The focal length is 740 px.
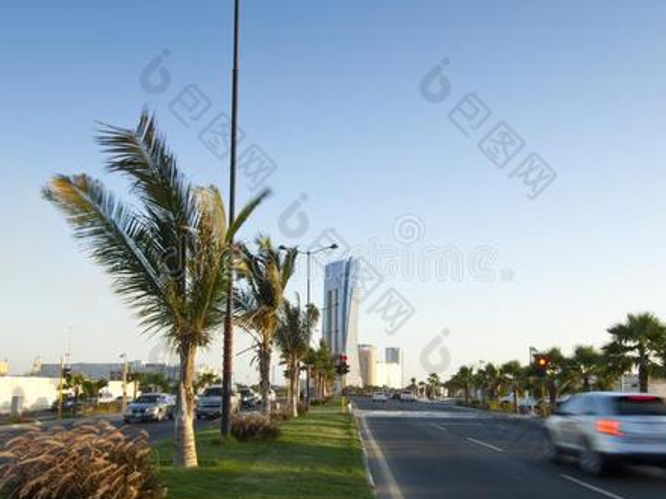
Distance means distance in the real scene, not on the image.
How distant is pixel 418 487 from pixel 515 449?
8455 mm

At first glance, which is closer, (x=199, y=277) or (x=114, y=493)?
(x=114, y=493)

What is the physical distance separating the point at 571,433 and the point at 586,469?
89 cm

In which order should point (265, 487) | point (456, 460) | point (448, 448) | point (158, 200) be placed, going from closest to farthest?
point (265, 487) → point (158, 200) → point (456, 460) → point (448, 448)

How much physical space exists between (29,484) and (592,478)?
34.7 feet

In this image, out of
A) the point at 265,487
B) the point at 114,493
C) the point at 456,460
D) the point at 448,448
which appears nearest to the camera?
the point at 114,493

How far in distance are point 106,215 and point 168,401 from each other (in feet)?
100

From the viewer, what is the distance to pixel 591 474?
1436 cm

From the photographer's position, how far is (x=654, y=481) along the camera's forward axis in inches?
526

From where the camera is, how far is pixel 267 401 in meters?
24.3

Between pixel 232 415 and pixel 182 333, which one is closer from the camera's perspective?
pixel 182 333

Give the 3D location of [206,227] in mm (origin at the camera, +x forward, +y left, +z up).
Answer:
(13368, 2285, 396)

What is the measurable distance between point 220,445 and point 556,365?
1475 inches

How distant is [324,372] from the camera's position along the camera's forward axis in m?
70.1

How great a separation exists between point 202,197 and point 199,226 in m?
0.54

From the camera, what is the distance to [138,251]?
12.7 metres

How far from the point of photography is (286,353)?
3778cm

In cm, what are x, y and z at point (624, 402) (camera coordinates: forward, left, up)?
(1408, -560, -295)

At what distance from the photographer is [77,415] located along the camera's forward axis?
4158 cm

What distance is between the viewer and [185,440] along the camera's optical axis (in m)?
12.4

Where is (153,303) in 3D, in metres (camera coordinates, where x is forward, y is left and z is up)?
(13.01, 3.16, -0.95)

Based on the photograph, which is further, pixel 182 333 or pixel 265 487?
pixel 182 333

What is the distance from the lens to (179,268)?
13024 mm
